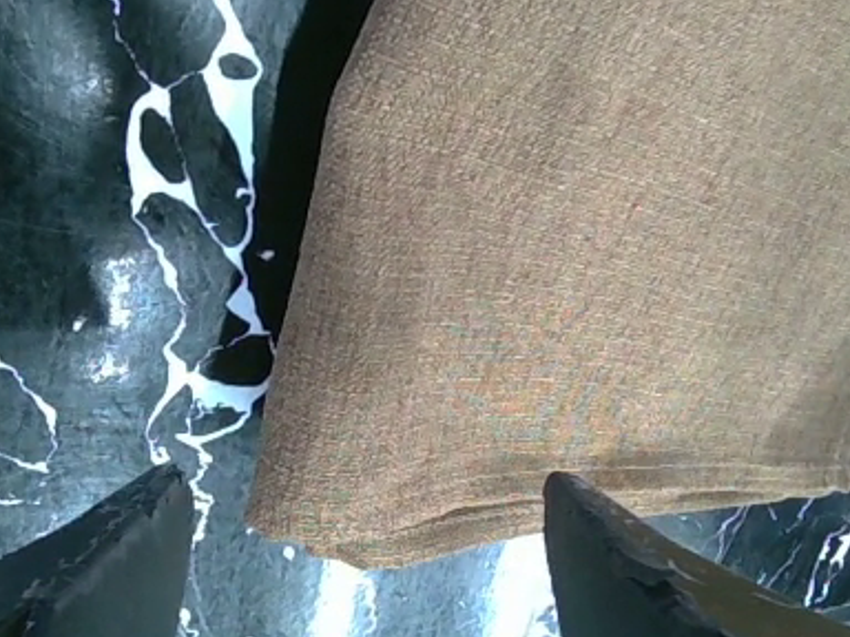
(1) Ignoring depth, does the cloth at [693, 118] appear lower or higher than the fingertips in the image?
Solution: In the image, the cloth at [693, 118] appears higher than the fingertips.
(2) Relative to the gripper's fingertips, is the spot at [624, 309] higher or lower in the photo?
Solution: The spot at [624, 309] is higher in the photo.
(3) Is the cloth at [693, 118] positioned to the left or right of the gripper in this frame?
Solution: Right, I think.
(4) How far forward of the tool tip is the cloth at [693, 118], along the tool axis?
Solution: Roughly 3.6 in ahead of the tips.
